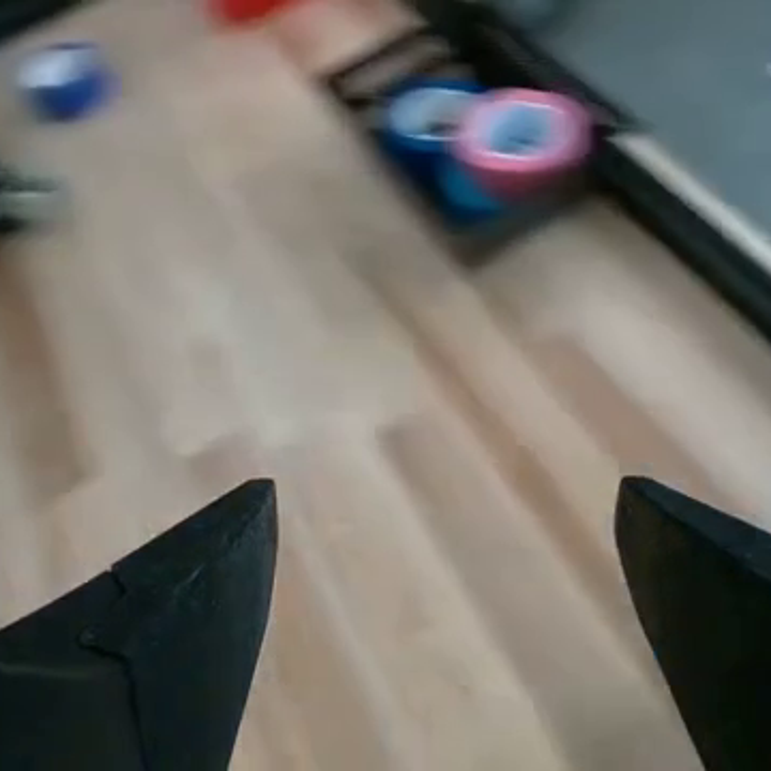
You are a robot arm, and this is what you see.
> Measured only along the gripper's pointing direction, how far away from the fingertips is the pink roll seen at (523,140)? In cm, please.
Approx. 29.1 centimeters.
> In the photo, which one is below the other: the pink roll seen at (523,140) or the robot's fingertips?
In the photo, the robot's fingertips are below the pink roll seen at (523,140).
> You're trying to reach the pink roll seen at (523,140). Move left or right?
My answer: right.
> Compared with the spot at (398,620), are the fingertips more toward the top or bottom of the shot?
The fingertips are nearer the top of the shot than the spot at (398,620).
